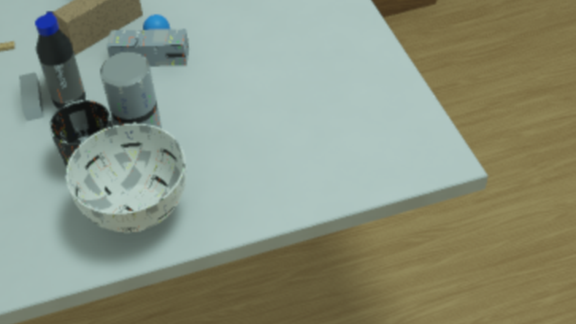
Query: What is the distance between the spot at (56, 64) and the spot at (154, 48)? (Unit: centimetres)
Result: ~15.9 centimeters
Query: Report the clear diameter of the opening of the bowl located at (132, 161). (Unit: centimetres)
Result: ~14.5 centimeters
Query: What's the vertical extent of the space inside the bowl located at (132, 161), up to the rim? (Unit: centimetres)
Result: ~7.8 centimeters
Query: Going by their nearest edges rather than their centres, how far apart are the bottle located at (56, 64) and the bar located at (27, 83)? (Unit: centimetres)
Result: ~1.6 centimeters
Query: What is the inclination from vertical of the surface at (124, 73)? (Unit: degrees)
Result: ~88 deg
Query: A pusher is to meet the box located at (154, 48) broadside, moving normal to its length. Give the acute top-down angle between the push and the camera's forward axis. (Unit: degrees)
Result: ~1 deg
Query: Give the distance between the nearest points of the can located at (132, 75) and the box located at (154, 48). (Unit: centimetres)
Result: ~10.1 centimeters
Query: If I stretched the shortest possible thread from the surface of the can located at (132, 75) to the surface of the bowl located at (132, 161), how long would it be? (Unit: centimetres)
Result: ~3.2 centimeters
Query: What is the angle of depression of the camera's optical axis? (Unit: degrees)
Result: ~48 deg
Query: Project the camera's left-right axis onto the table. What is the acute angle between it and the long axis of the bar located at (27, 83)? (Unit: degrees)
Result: ~74 deg
